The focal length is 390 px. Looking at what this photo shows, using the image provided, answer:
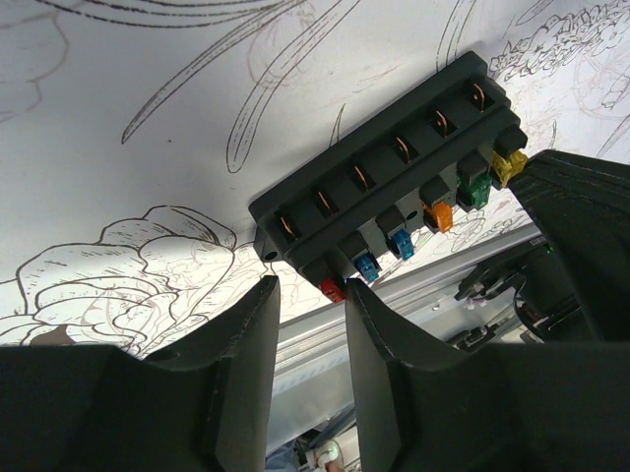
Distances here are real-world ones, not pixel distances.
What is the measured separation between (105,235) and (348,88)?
0.084m

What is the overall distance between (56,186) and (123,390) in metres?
0.070

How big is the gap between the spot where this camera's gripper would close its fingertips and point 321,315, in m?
0.127

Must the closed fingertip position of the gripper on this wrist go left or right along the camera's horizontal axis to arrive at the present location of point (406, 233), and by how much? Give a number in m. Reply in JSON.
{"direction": "right", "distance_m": 0.038}

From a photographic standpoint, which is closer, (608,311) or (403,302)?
(608,311)

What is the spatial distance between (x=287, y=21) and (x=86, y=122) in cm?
5.1

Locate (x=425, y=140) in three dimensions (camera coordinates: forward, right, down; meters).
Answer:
(0.128, 0.037, -0.032)

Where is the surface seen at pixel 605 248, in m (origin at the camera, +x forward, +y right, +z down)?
(0.116, 0.089, 0.003)

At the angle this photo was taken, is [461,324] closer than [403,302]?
No

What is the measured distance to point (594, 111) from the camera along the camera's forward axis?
226 mm

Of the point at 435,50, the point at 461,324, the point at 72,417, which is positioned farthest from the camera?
the point at 461,324

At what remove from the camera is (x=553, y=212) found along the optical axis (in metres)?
0.126

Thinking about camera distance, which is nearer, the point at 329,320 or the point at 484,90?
the point at 484,90

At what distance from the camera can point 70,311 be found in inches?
5.15

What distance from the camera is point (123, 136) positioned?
0.091 m

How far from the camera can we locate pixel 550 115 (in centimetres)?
20.0

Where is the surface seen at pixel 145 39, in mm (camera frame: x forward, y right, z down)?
(77, -34, -40)

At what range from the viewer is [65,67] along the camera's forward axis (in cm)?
7.4

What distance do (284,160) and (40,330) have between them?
10.2 centimetres

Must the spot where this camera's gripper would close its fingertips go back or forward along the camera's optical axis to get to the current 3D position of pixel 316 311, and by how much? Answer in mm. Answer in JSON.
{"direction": "forward", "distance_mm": 108}

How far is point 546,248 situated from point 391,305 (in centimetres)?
19.9

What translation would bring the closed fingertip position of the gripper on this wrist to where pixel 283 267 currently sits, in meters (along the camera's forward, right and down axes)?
(0.034, -0.009, -0.003)

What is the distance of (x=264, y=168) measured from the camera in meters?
0.124

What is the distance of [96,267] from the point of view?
0.396ft

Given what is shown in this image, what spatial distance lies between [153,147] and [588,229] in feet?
0.422

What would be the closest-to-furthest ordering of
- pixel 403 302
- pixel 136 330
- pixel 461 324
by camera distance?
pixel 136 330
pixel 403 302
pixel 461 324

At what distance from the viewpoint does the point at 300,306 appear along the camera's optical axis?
235 millimetres
